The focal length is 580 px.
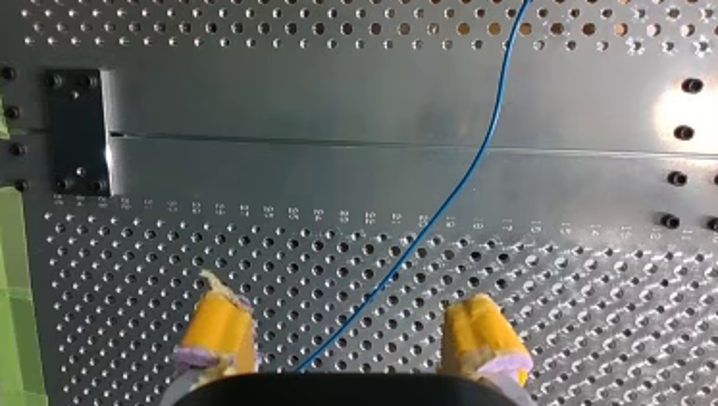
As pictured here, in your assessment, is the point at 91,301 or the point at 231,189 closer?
the point at 231,189

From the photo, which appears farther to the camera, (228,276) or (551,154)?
(228,276)

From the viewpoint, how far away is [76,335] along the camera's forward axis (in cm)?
49.8

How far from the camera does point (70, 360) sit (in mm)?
505

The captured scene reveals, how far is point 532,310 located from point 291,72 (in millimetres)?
250

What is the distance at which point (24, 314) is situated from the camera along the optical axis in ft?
1.65

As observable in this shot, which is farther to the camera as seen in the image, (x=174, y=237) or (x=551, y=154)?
(x=174, y=237)

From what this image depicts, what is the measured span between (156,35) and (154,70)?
2.5 cm

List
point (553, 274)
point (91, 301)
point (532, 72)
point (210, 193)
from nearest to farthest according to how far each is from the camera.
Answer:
point (532, 72), point (553, 274), point (210, 193), point (91, 301)

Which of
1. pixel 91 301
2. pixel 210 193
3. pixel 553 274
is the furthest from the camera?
pixel 91 301

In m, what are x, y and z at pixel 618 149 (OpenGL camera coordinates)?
(0.175, 0.036, -0.400)

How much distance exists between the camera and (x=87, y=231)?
47.6 centimetres

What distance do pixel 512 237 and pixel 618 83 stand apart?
12.3 centimetres

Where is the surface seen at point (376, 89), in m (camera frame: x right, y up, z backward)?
(0.012, 0.081, -0.416)

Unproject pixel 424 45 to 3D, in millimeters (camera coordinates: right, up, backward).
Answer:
(45, 108, -405)

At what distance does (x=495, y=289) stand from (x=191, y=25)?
0.30 m

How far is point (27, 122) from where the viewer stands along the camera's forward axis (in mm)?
464

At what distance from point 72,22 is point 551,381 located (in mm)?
454

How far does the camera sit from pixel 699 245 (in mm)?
405

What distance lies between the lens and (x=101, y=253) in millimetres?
478

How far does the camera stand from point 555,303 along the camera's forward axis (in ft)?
1.40

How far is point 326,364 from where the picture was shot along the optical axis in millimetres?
469

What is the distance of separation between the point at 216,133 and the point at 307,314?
159mm
